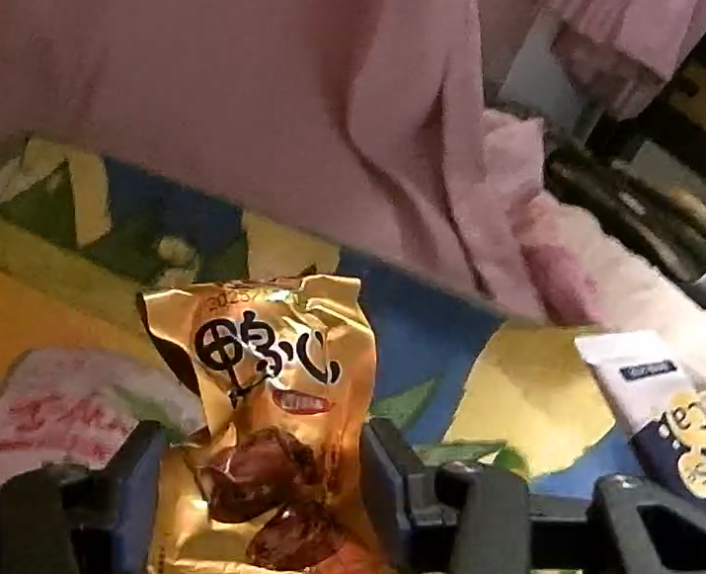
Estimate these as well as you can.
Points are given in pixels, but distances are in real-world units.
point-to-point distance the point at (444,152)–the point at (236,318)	32 centimetres.
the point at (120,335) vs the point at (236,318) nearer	The point at (236,318).
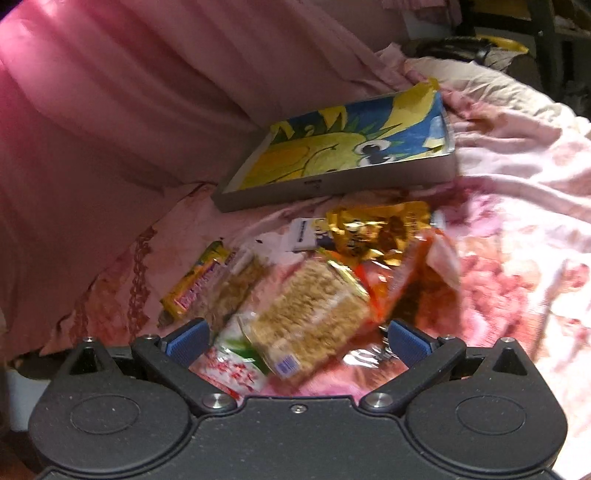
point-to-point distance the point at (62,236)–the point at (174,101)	41 centimetres.
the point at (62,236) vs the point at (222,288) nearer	The point at (222,288).
